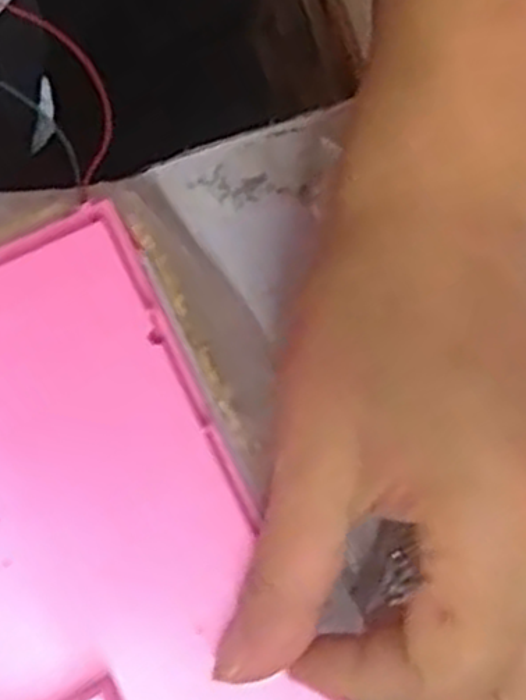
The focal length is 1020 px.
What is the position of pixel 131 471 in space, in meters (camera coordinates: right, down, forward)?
(-0.033, 0.031, 0.254)

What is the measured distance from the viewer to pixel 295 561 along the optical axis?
22.9 centimetres

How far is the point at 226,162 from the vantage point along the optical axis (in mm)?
329

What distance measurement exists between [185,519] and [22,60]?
211mm

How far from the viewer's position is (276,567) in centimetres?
23.1

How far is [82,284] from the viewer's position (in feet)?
0.860

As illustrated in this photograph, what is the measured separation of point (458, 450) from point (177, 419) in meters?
0.080

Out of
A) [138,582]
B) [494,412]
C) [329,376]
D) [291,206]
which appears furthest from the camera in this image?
[291,206]

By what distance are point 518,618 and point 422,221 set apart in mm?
84

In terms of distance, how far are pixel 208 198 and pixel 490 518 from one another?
0.532ft

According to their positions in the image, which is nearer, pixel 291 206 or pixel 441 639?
pixel 441 639

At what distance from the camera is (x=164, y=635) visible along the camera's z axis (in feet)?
0.810

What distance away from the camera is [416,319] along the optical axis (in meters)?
0.216

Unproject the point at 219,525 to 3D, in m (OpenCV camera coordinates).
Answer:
(-0.011, 0.044, 0.252)

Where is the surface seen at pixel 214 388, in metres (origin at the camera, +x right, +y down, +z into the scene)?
(-0.013, 0.011, 0.277)

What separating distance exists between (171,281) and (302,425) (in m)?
0.072

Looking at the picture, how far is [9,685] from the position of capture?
244mm

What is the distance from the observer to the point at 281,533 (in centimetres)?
23.1

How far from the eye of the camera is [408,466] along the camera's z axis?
8.28 inches

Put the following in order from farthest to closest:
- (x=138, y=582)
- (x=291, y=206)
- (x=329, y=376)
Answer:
(x=291, y=206)
(x=138, y=582)
(x=329, y=376)

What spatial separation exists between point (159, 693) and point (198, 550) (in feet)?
0.116

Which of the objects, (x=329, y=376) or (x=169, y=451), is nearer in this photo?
(x=329, y=376)

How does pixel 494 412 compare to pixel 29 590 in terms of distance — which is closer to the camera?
pixel 494 412
